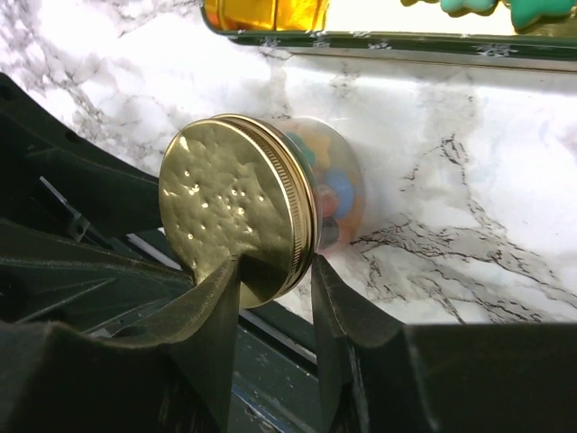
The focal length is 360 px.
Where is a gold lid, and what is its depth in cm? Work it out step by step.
Position in the image: (235, 196)
Endpoints: (194, 123), (280, 295)
Apparent span = √((280 − 194)² + (295 − 123)²) = 192 px
Actual span ≈ 7.7 cm
Distance = focal length × actual span / apparent span = 360 × 7.7 / 192 = 14.4 cm
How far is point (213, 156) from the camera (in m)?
0.143
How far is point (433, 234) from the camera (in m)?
0.165
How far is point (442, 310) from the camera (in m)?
0.170
